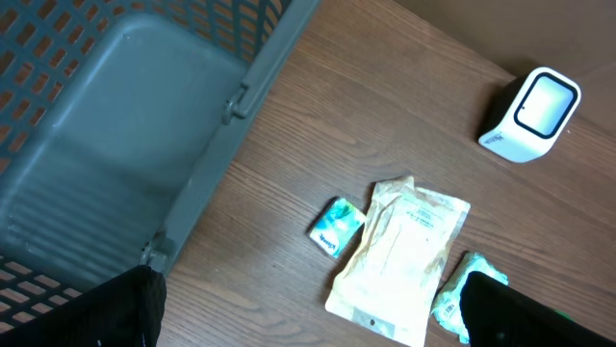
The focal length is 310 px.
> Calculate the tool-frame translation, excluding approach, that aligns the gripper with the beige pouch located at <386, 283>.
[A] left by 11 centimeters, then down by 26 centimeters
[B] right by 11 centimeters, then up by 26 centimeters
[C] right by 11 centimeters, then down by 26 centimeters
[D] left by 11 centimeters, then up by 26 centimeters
C
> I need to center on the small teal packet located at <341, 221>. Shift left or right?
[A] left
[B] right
B
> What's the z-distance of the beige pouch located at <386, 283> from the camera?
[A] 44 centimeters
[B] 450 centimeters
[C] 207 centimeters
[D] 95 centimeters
A
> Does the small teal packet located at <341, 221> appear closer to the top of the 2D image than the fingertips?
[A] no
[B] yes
B
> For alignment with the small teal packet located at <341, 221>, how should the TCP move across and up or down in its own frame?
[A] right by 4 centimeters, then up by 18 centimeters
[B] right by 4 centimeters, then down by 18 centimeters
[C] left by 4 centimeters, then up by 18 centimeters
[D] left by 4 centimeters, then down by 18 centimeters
B
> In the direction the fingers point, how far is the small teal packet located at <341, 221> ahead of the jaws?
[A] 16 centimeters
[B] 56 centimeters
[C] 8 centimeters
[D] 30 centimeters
D
